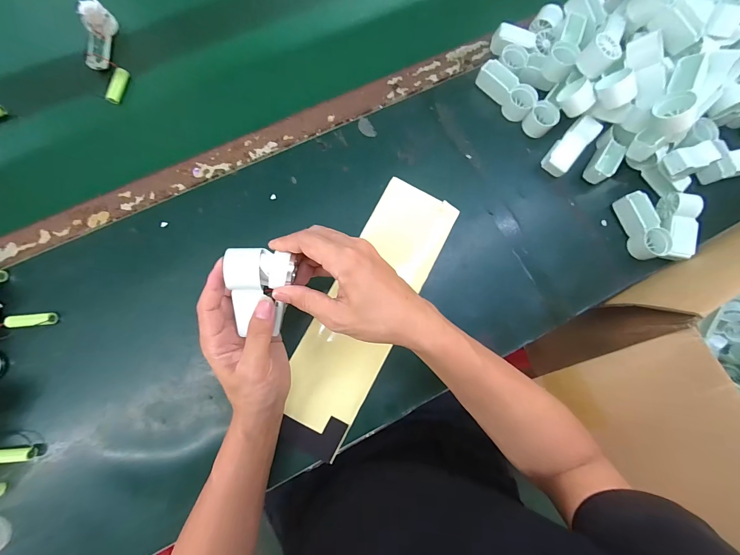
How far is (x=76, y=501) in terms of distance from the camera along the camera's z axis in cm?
38.5

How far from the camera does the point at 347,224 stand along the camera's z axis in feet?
1.451

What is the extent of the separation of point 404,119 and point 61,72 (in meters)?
0.510

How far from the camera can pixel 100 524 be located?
0.384m

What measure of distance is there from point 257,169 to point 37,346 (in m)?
0.362

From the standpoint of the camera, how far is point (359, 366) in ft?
1.346

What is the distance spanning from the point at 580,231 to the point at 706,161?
18.4 cm

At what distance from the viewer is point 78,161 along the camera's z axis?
20.07 inches

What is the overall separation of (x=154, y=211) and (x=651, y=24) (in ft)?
2.291

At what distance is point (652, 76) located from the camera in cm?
40.0

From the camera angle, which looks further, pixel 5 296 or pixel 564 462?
pixel 5 296

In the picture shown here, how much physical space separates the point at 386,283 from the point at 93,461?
0.426 meters

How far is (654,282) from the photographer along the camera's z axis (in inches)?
16.78

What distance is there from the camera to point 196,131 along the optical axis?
54.8 cm

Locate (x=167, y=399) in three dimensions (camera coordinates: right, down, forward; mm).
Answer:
(-253, 153, 399)

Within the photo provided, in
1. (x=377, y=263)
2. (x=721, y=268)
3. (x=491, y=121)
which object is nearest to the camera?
(x=377, y=263)

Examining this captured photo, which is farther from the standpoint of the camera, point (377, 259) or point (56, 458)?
point (56, 458)

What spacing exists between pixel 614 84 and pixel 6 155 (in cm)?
84.7

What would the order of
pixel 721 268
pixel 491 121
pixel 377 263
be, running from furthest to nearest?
1. pixel 491 121
2. pixel 721 268
3. pixel 377 263

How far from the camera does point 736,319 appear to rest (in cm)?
52.6

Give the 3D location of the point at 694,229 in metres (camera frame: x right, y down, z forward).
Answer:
(0.445, -0.066, 0.437)

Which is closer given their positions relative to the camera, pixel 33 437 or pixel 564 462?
pixel 564 462

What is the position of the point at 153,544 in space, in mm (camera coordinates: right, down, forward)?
(-262, 324, 387)
